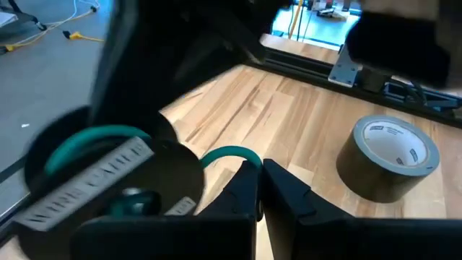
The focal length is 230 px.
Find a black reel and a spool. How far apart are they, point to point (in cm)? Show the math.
Black reel: at (164, 180), depth: about 9.3 cm
Spool: at (388, 155), depth: about 31.9 cm
Difference across the image: about 24.2 cm
Depth difference = 31.9 - 9.3 = 22.6 cm
Total distance = sqrt(difference across the image^2 + depth difference^2) = sqrt(24.2^2 + 22.6^2) = 33.1 cm
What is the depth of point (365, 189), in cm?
32.3
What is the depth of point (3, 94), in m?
1.802
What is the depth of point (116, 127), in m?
0.095
